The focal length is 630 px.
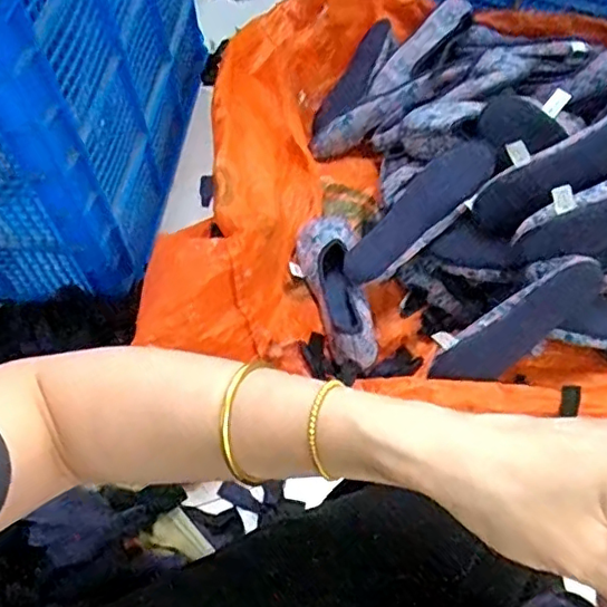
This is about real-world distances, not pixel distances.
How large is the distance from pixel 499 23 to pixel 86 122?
0.815m

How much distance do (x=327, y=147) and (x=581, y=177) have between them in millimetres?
440

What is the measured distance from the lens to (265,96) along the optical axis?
117.8cm

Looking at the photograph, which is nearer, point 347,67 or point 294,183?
point 294,183

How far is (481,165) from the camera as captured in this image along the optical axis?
89.5 centimetres

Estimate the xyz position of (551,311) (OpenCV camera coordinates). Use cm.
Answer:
(31.9, 1.1, 81.6)

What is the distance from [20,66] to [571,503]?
668 mm

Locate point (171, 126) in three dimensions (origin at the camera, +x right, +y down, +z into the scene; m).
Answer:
(-0.222, -0.297, 1.067)

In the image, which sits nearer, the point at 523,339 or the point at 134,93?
the point at 523,339

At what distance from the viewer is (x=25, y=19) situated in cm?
63.5

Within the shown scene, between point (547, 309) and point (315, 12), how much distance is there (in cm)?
71.1

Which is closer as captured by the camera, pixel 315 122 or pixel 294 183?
pixel 294 183

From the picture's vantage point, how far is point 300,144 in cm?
110.8

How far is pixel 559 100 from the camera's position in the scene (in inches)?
33.62

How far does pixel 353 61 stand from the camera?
1237mm

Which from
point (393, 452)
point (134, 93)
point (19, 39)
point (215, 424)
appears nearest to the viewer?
point (393, 452)

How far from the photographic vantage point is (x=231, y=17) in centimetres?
149.1

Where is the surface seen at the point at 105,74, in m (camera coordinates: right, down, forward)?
(-0.263, -0.304, 0.842)

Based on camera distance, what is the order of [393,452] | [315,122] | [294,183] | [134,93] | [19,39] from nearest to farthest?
[393,452] → [19,39] → [134,93] → [294,183] → [315,122]

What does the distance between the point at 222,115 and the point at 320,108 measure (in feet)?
0.863

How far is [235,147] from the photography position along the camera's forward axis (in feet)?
3.288

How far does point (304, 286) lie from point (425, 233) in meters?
0.206

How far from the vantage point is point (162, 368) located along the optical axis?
31.9 centimetres
